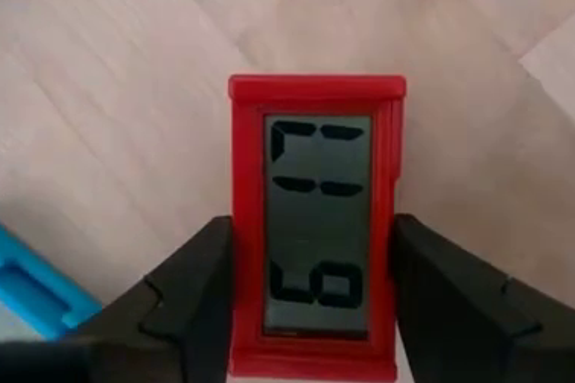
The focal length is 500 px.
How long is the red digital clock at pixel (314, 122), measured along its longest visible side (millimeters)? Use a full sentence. End to end, the red digital clock at pixel (314, 122) spans about 59 mm.
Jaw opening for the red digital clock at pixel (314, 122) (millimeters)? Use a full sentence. A grasp on the red digital clock at pixel (314, 122) requires a jaw opening of about 31 mm.
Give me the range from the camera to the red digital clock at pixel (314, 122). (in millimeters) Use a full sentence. As far as I can tell, the red digital clock at pixel (314, 122) is 97 mm from the camera.
